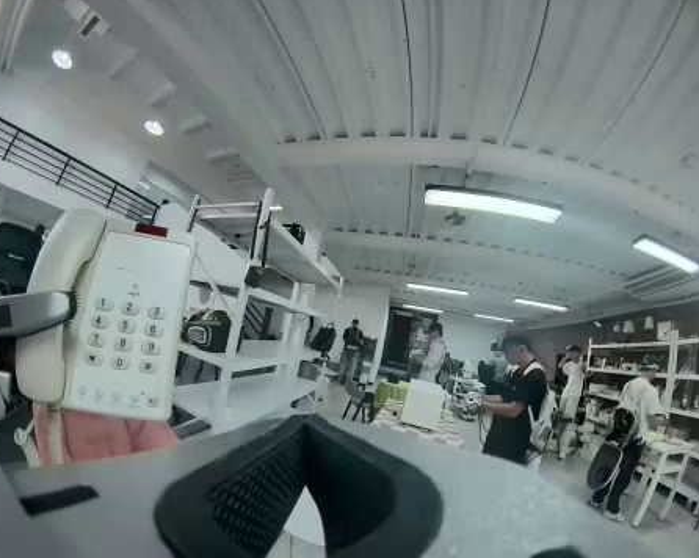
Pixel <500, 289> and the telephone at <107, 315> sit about six hundred twenty-three centimetres from each other.
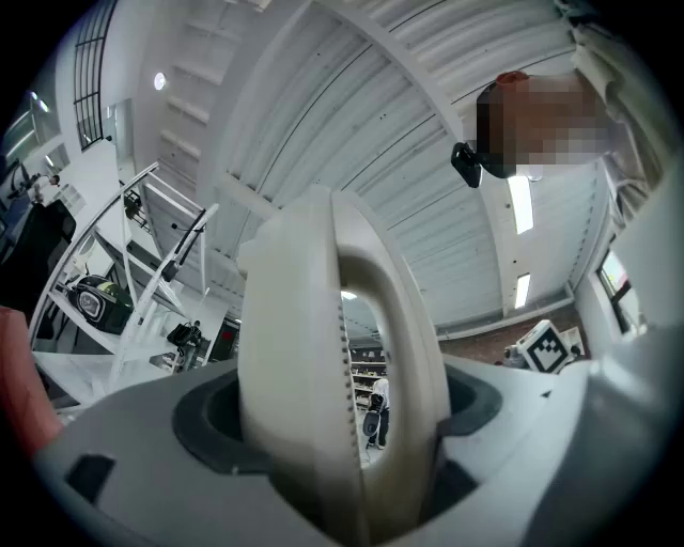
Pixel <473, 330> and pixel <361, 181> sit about four hundred thirty-two centimetres from each other.
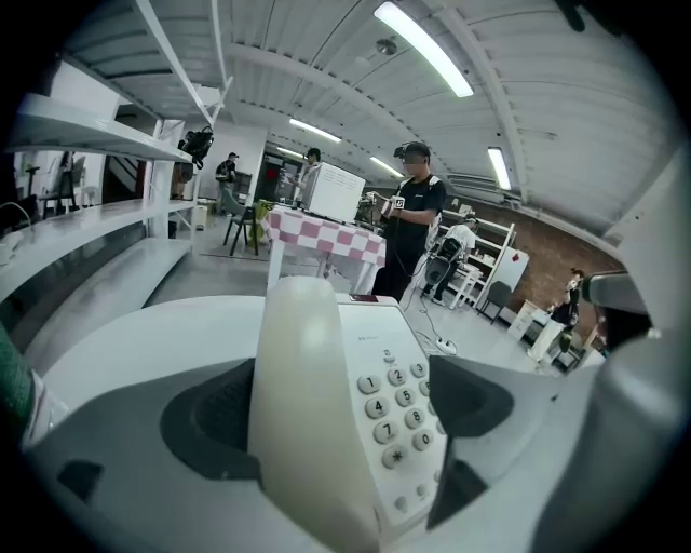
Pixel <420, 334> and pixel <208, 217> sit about four hundred seventeen centimetres from each other.
